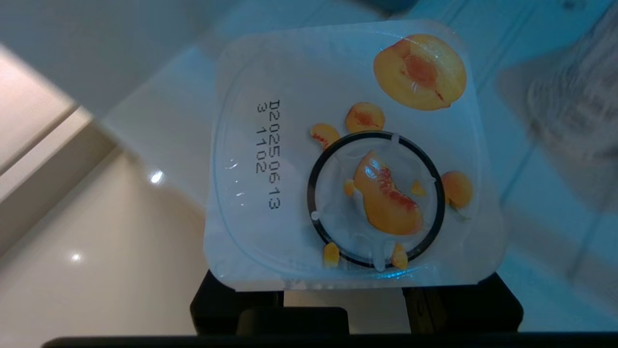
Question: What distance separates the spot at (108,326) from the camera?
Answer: 6.8 inches

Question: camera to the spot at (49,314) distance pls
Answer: 7.1 inches

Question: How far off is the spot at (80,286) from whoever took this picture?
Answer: 7.2 inches

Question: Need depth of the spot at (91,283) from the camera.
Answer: 7.2 inches

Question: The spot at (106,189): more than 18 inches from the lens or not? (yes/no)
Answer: no

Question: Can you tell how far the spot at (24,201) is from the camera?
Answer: 7.5 inches

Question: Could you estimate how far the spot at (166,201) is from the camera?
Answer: 7.7 inches

